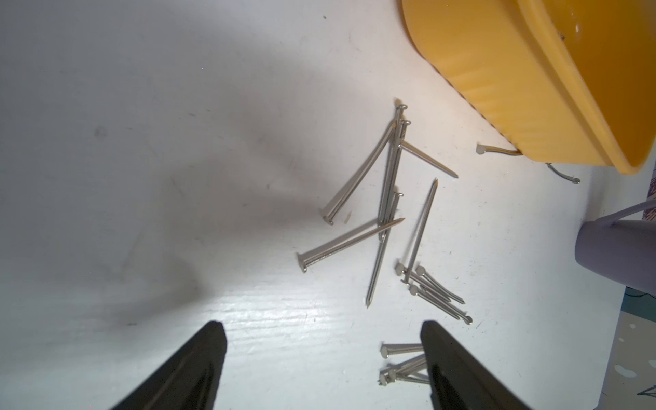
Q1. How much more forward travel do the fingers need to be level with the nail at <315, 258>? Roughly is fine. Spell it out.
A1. Forty-one millimetres

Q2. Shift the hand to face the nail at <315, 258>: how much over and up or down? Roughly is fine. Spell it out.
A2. Five millimetres to the left; one millimetre up

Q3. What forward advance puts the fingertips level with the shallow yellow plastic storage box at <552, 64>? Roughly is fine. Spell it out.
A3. Seventy-one millimetres

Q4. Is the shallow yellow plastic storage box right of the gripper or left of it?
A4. Right

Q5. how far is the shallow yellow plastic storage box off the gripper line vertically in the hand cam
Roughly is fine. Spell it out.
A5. Ninety-three millimetres up

